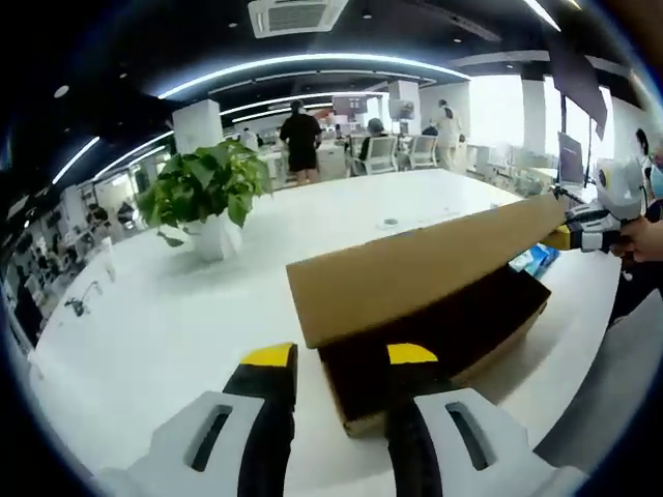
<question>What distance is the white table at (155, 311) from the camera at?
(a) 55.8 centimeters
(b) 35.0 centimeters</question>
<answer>(b)</answer>
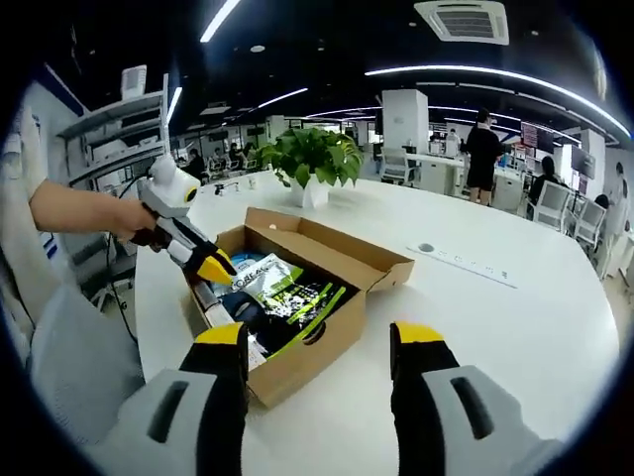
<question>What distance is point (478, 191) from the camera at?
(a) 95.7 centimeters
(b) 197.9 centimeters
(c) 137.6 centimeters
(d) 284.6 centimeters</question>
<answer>(b)</answer>
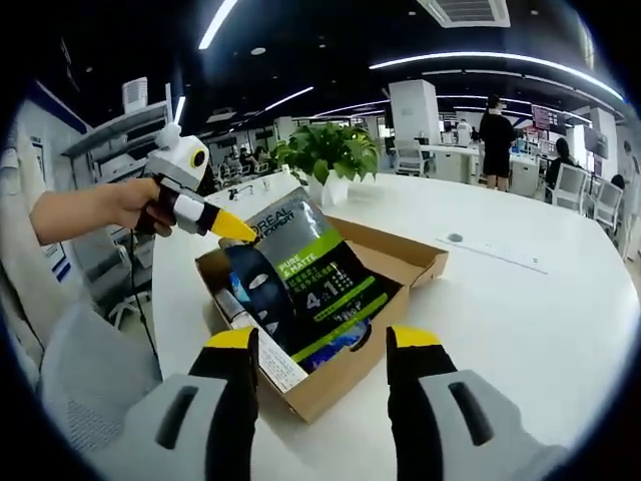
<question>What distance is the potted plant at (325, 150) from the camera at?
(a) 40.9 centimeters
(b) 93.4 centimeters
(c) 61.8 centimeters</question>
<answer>(c)</answer>
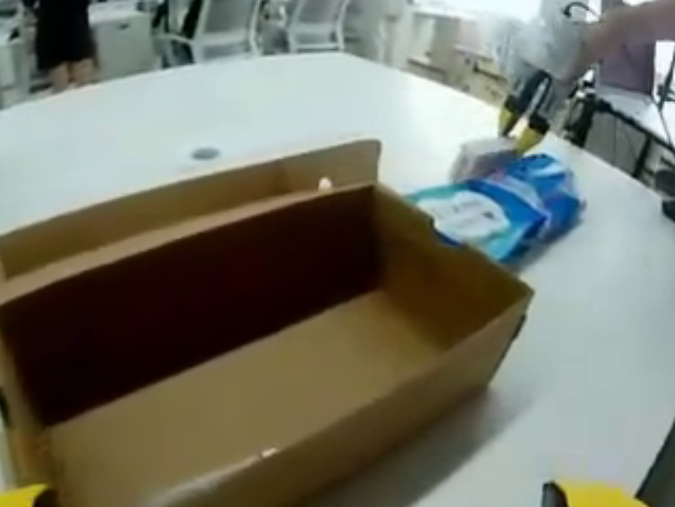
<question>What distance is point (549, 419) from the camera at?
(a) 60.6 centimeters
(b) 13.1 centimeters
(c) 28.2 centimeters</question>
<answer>(c)</answer>
